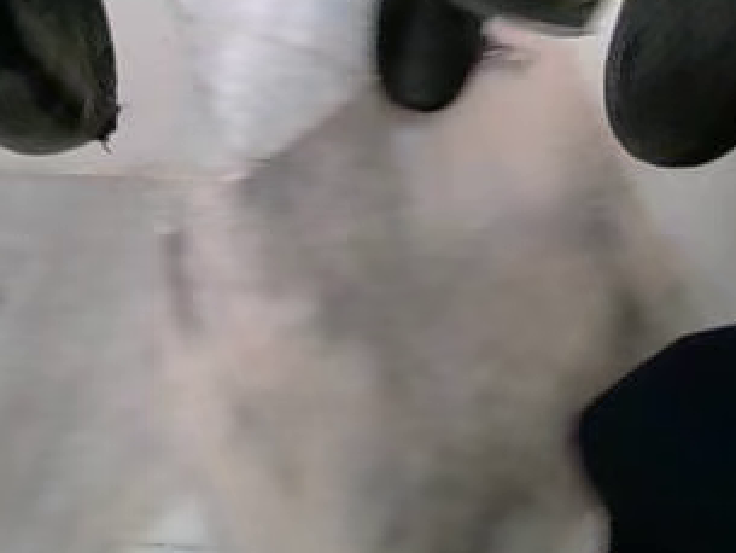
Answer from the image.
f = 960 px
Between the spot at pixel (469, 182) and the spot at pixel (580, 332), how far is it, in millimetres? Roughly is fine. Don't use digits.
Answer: one hundred twenty-one millimetres
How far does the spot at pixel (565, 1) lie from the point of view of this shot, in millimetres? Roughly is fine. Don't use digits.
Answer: two hundred eighty millimetres
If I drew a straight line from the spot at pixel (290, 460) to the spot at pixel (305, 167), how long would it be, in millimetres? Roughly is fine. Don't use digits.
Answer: one hundred eighty-six millimetres
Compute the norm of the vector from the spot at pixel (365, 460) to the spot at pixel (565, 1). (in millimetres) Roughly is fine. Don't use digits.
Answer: four hundred seven millimetres
